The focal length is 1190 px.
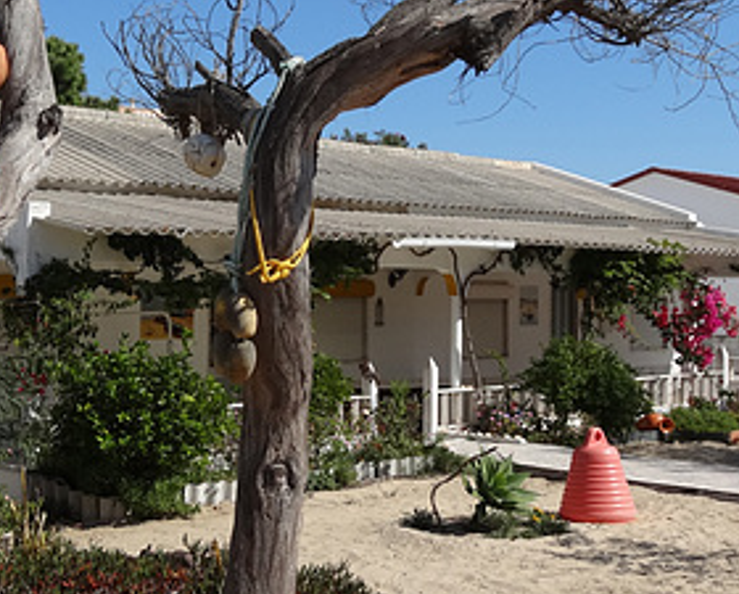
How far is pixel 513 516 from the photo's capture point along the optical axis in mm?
10124

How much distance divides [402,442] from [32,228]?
15.4 feet

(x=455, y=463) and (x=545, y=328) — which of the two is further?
(x=545, y=328)

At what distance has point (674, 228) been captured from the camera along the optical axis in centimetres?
2087

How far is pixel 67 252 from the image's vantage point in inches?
441

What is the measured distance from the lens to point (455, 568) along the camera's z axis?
8502 mm

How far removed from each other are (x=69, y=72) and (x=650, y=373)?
56.1ft

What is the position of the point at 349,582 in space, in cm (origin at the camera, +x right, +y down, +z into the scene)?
(-12, 163, 683)

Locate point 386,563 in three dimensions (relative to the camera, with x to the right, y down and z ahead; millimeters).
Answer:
(118, 1910, 8591)

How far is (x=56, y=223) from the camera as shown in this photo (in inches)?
427

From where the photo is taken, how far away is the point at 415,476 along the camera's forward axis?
12855 mm

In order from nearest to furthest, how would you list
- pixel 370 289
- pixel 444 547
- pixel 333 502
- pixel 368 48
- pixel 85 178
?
pixel 368 48, pixel 444 547, pixel 333 502, pixel 85 178, pixel 370 289

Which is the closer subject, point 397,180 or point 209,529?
point 209,529

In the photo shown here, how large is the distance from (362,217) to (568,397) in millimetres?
3402

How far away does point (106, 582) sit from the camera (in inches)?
245

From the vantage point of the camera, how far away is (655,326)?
59.2ft

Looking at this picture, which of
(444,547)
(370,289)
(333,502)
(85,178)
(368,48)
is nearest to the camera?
(368,48)

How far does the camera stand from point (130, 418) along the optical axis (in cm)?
1000

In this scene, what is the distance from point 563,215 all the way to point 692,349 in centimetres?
370

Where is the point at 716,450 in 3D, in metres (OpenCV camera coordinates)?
(4.31, 1.90, 15.14)

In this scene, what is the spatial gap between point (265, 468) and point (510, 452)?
29.4ft

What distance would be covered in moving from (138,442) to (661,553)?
4.28 m

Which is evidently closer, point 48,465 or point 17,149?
point 17,149
